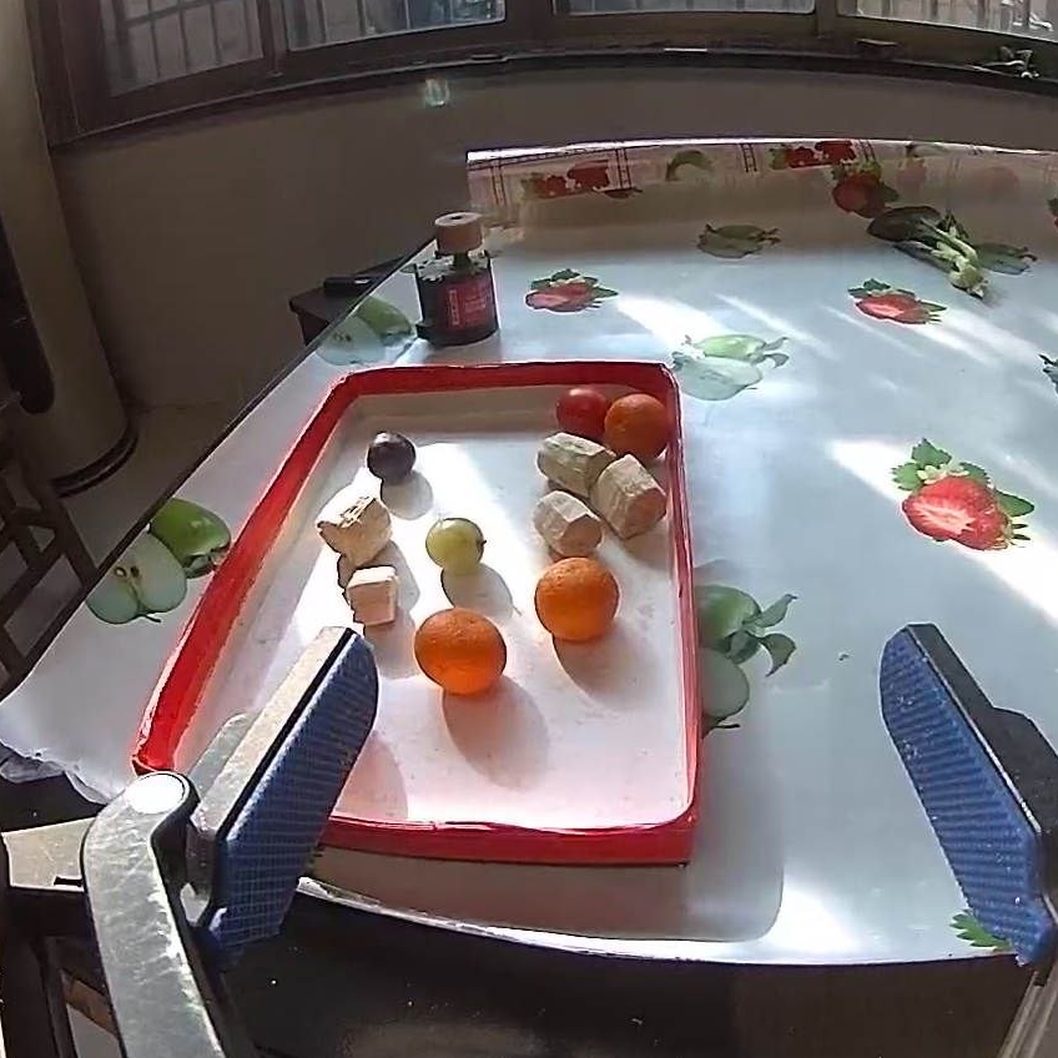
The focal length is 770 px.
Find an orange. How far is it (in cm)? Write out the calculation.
Position in the image: (461, 648)
Edges: (427, 617), (493, 682)
Apparent size = sqrt((493 - 427)^2 + (682 - 617)^2) = 93 px
Real size ≈ 3.5 cm
Depth = focal length * real size / apparent size = 770 * 3.5 / 93 = 29.0 cm
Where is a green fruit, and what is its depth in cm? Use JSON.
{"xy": [453, 542], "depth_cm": 33.9}
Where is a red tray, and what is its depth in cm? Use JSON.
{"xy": [572, 761], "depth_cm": 26.1}
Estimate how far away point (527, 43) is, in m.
1.511
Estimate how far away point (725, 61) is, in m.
1.388
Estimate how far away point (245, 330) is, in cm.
183.9
